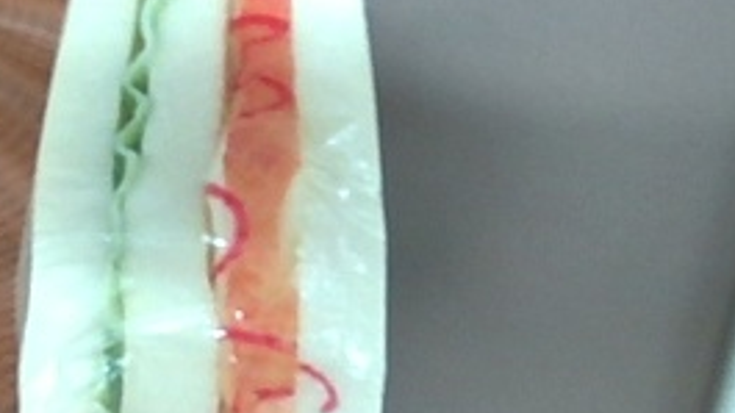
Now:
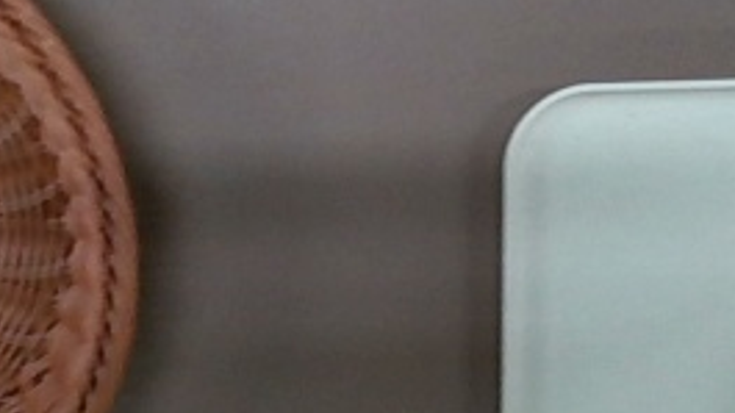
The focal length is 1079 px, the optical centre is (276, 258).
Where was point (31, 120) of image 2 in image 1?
out of view
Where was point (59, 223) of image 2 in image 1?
hidden
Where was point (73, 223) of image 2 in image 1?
out of view
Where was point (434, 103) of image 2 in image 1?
out of view
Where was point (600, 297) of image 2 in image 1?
out of view
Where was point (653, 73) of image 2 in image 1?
out of view
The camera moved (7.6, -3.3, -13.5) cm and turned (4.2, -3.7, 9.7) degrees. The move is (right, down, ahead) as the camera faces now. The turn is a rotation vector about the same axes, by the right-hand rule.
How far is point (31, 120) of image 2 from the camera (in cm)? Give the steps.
Same point in image 1: out of view, so can't triangulate
Estimated depth ~ 43.6 cm
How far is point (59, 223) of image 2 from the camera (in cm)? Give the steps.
Same point in image 1: hidden, so can't triangulate
Estimated depth ~ 44.8 cm
